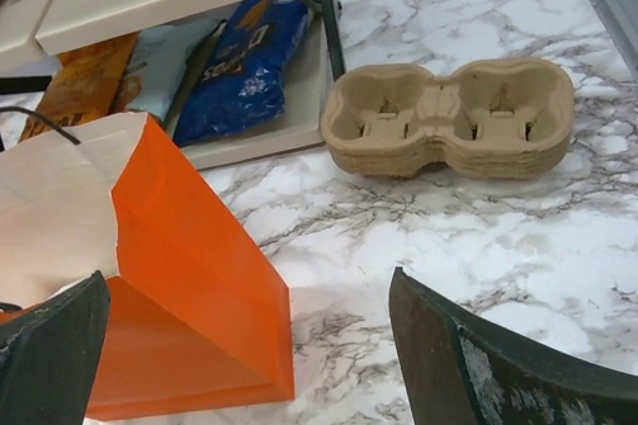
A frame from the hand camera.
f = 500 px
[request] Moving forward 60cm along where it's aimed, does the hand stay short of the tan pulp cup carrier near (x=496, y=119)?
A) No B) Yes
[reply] A) No
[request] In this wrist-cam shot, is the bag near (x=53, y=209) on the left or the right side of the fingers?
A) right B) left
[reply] B) left
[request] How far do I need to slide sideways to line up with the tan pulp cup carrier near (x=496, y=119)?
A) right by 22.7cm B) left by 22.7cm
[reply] A) right by 22.7cm
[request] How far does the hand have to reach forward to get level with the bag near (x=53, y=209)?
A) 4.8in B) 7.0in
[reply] B) 7.0in
